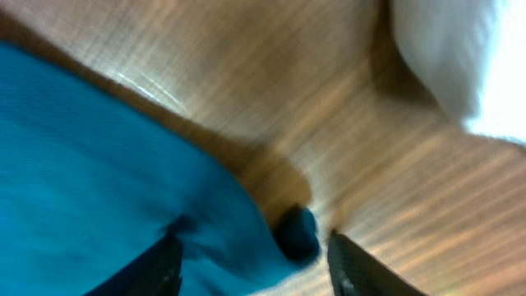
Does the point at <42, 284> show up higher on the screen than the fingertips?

no

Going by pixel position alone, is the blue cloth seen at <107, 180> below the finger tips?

no

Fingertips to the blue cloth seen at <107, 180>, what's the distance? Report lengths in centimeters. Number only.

5.4

